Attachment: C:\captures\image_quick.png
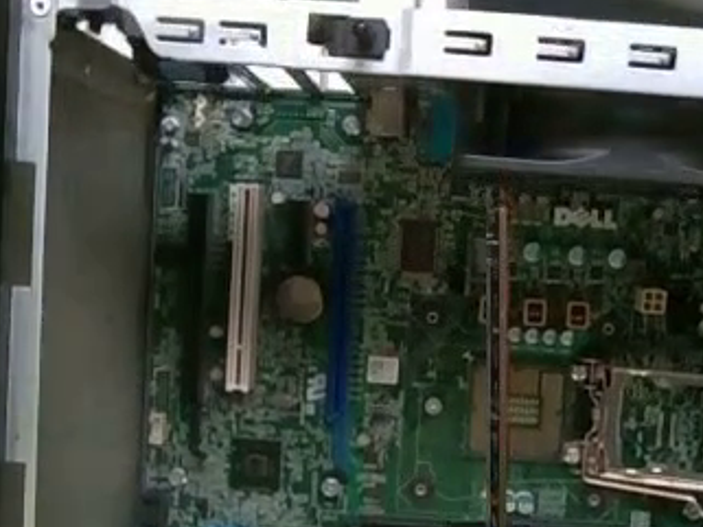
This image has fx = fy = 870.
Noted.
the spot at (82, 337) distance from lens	0.320 metres
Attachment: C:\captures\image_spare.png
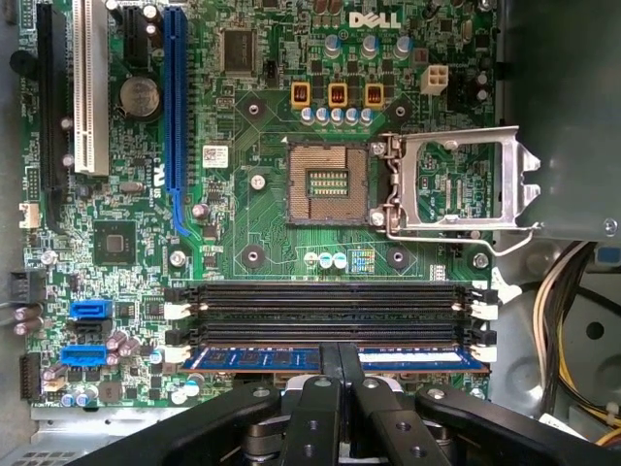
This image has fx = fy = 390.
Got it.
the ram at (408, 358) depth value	0.181 metres
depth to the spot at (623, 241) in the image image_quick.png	0.357 metres
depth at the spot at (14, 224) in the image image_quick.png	0.223 metres
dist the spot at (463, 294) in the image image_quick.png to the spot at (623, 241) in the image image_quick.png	0.071 metres
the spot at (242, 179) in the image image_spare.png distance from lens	0.198 metres
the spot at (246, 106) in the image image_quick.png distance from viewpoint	0.371 metres
